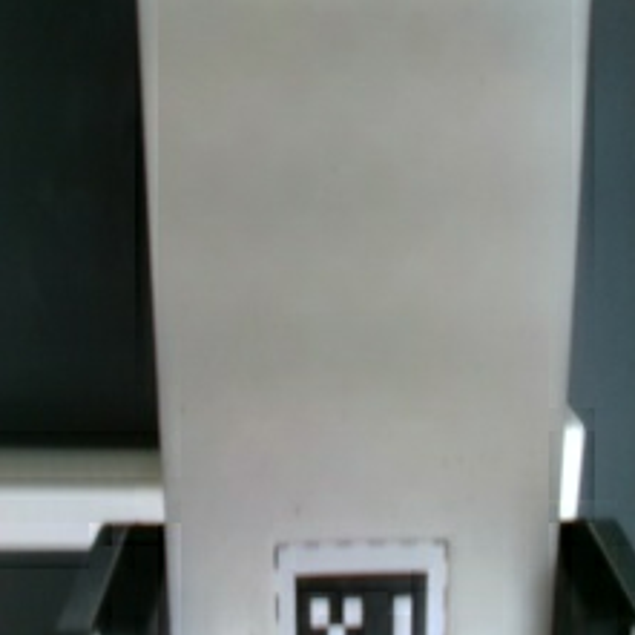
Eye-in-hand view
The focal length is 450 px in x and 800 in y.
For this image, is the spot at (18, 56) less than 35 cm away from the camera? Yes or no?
yes
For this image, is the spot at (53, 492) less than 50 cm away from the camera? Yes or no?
yes
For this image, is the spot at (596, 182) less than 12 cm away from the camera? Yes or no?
no
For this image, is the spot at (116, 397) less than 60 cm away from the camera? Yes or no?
yes
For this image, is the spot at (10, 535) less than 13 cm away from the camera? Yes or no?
no
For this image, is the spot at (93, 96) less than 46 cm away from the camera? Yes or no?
yes
